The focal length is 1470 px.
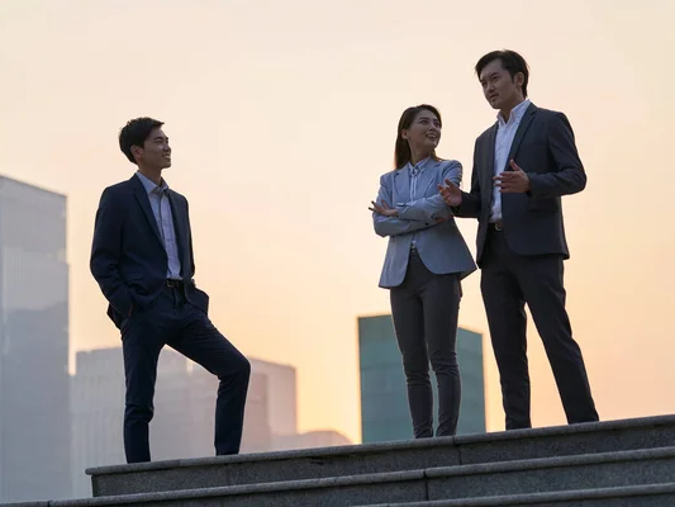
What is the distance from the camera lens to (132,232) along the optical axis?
336 inches

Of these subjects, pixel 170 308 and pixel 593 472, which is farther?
pixel 170 308

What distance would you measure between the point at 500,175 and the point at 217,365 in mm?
2039

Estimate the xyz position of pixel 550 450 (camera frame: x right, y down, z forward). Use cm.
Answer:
(100, 93, 688)

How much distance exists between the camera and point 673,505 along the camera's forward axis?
6.15m

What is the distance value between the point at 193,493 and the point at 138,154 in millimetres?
2400

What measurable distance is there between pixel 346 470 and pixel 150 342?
64.8 inches

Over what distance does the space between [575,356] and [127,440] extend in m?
2.53

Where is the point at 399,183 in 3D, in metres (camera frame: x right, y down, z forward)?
(0.38, -0.43, 8.90)

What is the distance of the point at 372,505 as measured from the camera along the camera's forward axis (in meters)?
6.82

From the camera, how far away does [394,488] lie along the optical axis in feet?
22.5

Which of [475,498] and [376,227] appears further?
[376,227]

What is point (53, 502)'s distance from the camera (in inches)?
292

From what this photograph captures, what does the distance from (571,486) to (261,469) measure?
167cm

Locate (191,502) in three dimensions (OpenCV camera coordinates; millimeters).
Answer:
(-721, 1231, 7254)

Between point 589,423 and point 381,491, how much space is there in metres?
1.02

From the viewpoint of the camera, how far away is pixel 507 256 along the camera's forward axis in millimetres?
7925

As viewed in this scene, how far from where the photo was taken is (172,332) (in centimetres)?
840

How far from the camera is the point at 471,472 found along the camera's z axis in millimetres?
6711

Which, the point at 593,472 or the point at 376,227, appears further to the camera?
the point at 376,227

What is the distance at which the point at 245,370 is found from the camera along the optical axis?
8472 millimetres
